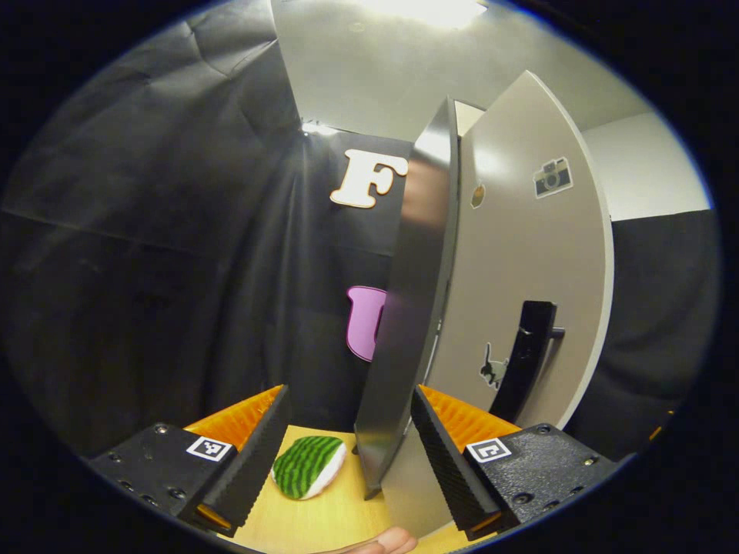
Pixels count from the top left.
### Which has the lower depth value, the spot at pixel (x=259, y=408) or the spot at pixel (x=316, y=179)?
The spot at pixel (x=259, y=408) is the nearer one.

### Could you work out the distance between the spot at pixel (x=155, y=181) and the spot at pixel (x=259, y=408)? Use centimeters.
Straight line: 40.3 centimetres.

### Estimate how far from the lens the spot at pixel (x=155, y=181) is. Use centimeters.
Roughly 24.8 centimetres.

